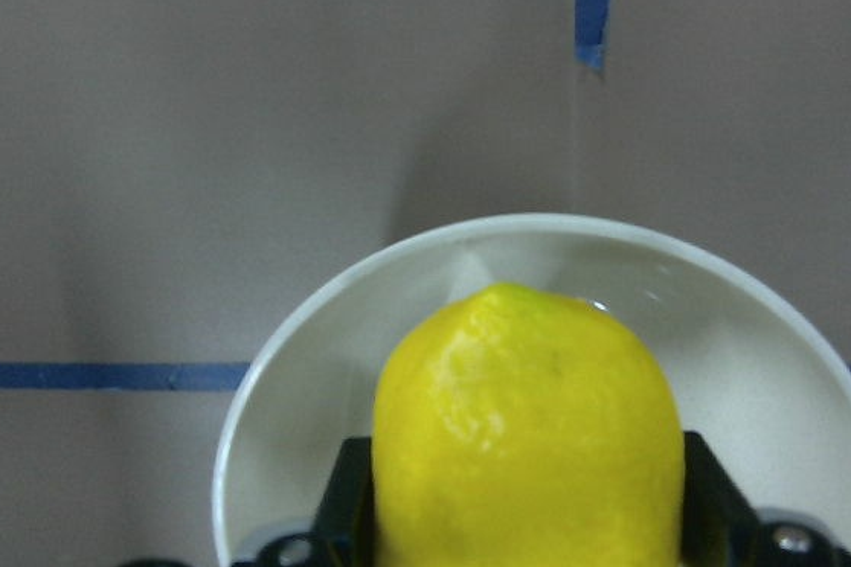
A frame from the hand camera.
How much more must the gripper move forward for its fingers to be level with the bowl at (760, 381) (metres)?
Still 0.035 m.
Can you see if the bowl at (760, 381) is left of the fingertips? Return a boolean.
false
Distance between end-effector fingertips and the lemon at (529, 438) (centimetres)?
Distance is 3.2 cm.
